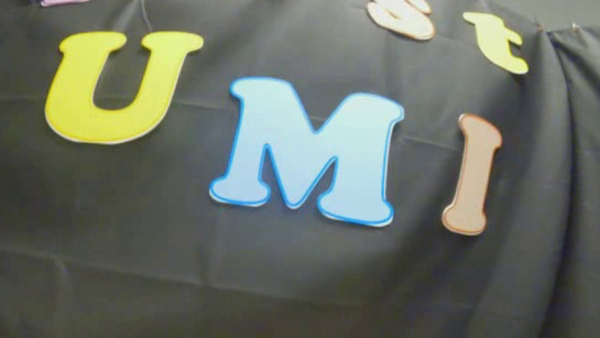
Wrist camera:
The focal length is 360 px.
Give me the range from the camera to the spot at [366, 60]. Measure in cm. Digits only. 93.5
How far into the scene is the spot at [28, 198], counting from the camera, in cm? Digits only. 62.5
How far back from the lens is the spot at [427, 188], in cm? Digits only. 83.9
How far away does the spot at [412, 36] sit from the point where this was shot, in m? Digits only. 0.971
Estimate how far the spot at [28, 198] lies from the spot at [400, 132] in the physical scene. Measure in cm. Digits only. 89.3
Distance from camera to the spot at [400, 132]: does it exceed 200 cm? no
